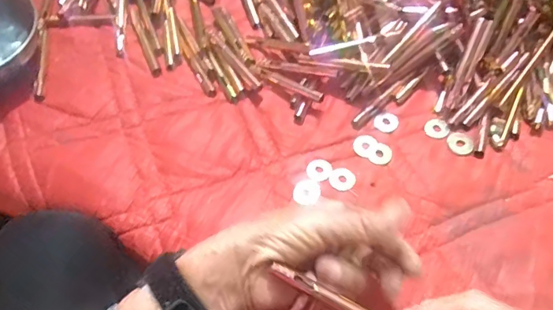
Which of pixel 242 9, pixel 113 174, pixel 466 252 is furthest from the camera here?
pixel 242 9

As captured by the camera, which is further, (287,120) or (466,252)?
(287,120)

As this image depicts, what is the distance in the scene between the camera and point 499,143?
1.372 ft

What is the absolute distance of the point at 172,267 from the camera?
0.28 meters

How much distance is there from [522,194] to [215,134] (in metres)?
0.28

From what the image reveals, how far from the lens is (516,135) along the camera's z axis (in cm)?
42.7

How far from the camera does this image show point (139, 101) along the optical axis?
45.7 centimetres

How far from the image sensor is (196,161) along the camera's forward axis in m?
0.42

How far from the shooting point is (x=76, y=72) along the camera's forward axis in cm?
47.5

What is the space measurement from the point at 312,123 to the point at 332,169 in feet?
0.17

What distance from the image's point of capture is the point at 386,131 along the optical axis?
0.43m

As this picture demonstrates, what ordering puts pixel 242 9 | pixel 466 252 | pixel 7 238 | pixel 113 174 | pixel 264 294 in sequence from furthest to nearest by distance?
1. pixel 242 9
2. pixel 113 174
3. pixel 466 252
4. pixel 7 238
5. pixel 264 294

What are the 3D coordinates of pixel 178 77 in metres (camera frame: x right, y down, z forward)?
(-0.101, -0.080, 0.468)

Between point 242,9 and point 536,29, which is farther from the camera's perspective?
point 242,9

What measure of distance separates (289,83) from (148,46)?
6.16 inches

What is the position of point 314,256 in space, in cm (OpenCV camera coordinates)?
(2.4, 6.2, 28.1)

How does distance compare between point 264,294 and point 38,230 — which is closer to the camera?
point 264,294

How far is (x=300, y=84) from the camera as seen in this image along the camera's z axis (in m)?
0.46

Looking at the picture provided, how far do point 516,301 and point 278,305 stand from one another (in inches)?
7.45

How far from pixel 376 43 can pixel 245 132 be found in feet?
0.51

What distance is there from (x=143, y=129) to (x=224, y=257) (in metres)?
0.21

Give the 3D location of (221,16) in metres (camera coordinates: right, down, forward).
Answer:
(-0.061, -0.154, 0.508)

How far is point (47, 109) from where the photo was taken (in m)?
0.45
